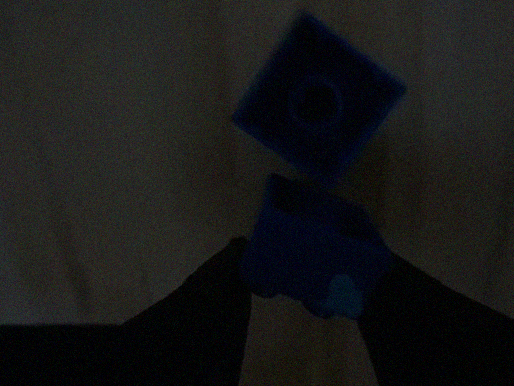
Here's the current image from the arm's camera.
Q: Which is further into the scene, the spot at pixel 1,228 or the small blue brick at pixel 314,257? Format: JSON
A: {"value": "spot at pixel 1,228"}
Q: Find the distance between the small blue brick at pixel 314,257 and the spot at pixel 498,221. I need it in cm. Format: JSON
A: {"value_cm": 7.1}
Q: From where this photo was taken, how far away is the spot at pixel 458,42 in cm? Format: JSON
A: {"value_cm": 9.6}
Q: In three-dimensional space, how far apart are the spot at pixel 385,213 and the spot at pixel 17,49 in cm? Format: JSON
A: {"value_cm": 13.2}
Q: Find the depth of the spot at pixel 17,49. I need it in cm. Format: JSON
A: {"value_cm": 11.6}
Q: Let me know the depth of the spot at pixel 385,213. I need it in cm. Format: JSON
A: {"value_cm": 11.2}
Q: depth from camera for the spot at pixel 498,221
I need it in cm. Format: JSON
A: {"value_cm": 10.8}
